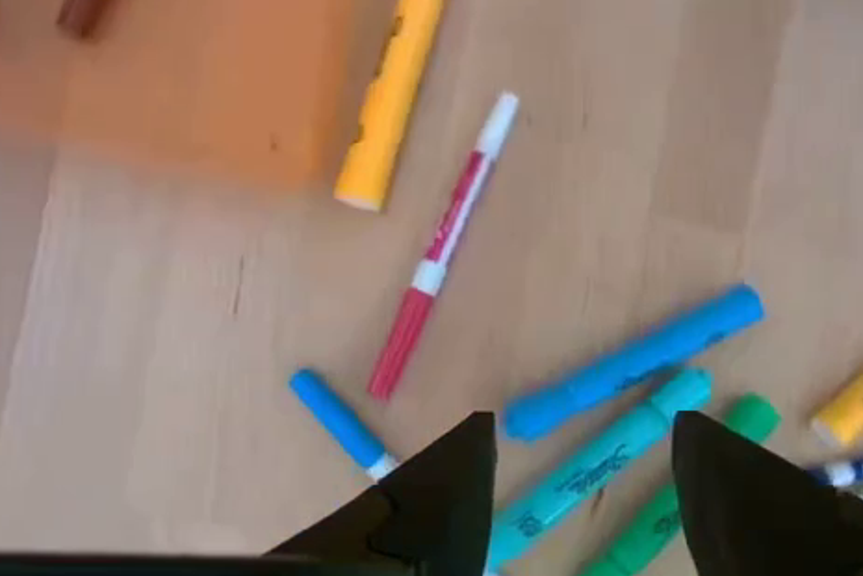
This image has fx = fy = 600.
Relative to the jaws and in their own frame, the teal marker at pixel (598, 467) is two centimetres to the right, eight centimetres down and eleven centimetres forward.
